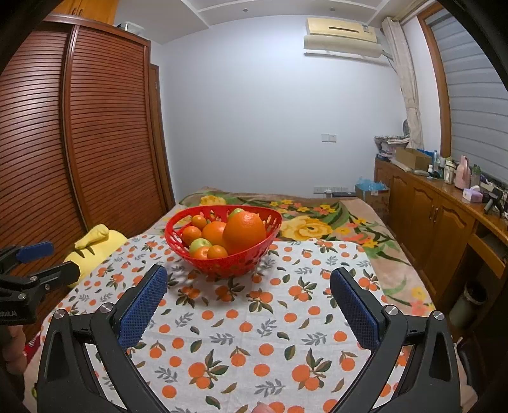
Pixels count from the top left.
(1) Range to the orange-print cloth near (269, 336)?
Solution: 247mm
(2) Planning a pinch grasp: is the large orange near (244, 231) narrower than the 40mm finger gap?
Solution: No
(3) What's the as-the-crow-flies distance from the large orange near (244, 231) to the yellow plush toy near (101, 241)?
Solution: 747mm
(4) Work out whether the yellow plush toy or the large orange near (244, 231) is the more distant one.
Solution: The yellow plush toy
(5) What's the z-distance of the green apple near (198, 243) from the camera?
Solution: 385mm
